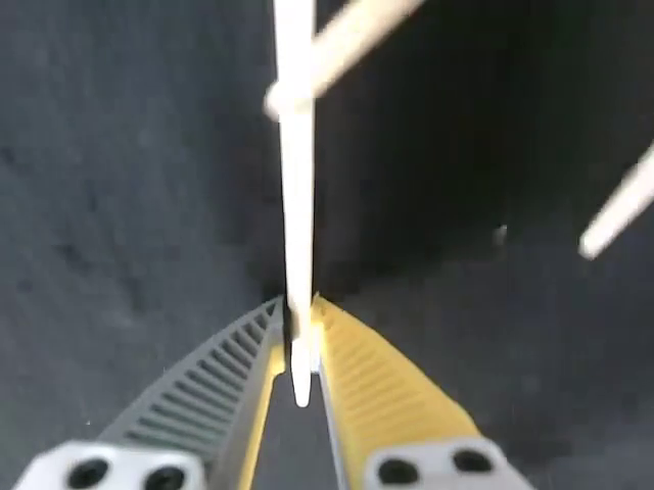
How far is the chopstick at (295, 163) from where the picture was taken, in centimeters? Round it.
10 centimetres.
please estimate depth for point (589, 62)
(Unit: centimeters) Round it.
9 centimetres.
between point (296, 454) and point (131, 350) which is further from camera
Point (296, 454).
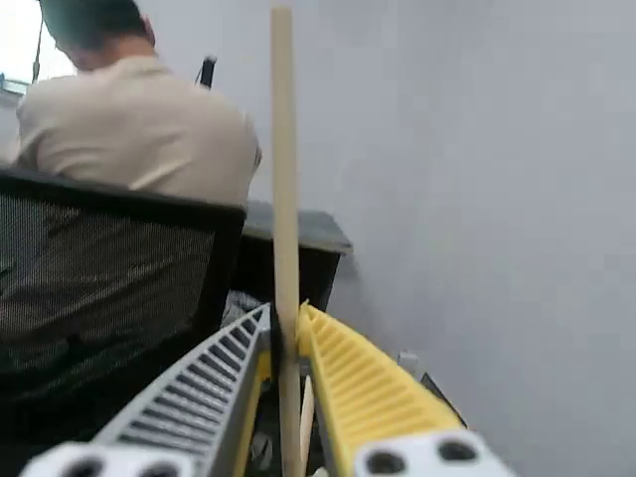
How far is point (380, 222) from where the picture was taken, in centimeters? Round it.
165 centimetres.
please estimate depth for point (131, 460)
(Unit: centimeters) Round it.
7 centimetres.
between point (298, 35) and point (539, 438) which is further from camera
Point (298, 35).
